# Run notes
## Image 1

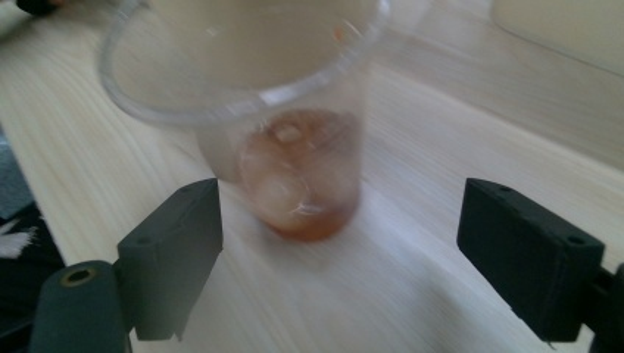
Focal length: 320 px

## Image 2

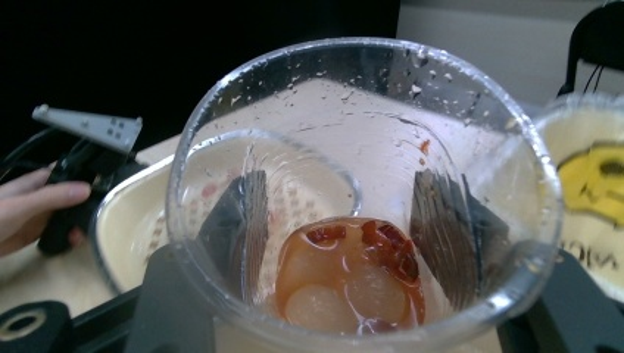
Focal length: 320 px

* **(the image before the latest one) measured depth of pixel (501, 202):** 8.0 centimetres.
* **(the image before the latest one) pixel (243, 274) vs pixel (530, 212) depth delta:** 6.7 centimetres.
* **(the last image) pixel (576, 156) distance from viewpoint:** 23.2 centimetres.
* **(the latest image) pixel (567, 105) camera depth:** 22.5 centimetres.
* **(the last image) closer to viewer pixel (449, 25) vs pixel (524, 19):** Pixel (524, 19).
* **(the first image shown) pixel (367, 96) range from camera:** 18.5 centimetres.
